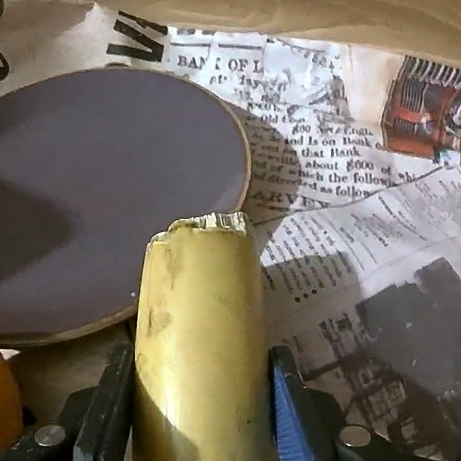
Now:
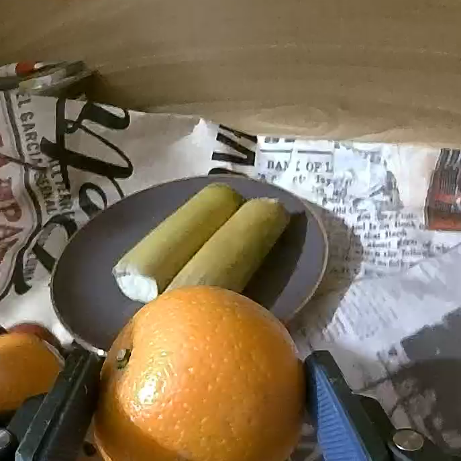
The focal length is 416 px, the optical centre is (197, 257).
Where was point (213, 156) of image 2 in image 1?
[109, 48]
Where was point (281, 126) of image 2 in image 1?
[199, 14]
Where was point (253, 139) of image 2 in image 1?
[163, 30]
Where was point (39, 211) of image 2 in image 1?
out of view
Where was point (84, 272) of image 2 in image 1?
out of view
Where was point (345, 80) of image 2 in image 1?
out of view
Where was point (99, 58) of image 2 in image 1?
out of view
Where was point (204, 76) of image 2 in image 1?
out of view
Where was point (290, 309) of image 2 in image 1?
hidden
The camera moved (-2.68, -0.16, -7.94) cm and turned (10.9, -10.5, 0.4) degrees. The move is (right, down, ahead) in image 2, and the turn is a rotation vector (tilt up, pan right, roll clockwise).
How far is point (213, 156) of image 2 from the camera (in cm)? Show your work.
In image 1: (109, 48)
Lens distortion: too large to triangulate
Depth ≈ 37.0 cm
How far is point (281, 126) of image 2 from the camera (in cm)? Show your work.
In image 1: (199, 14)
Lens distortion: too large to triangulate
Depth ≈ 36.7 cm
